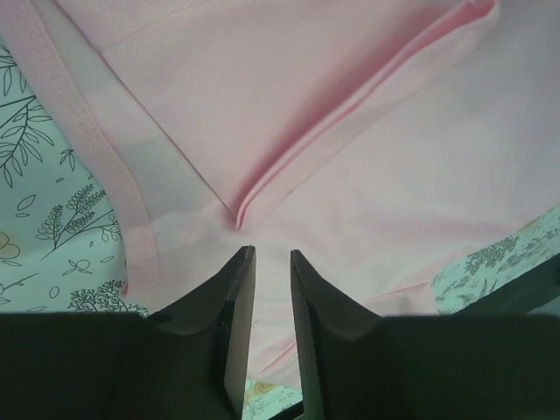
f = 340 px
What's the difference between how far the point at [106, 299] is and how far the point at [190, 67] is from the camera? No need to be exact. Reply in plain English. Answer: From the viewpoint, the point at [106, 299] is farther than the point at [190, 67] by approximately 0.04 m.
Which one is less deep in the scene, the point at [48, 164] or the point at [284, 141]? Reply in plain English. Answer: Of the point at [48, 164] and the point at [284, 141], the one in front from the camera's view is the point at [48, 164].
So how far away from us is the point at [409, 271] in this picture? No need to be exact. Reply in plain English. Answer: As far as I can tell, the point at [409, 271] is 0.29 m from the camera.
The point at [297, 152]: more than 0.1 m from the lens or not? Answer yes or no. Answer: yes
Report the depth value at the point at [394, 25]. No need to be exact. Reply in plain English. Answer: Along the camera's viewing axis, the point at [394, 25] is 0.17 m out.
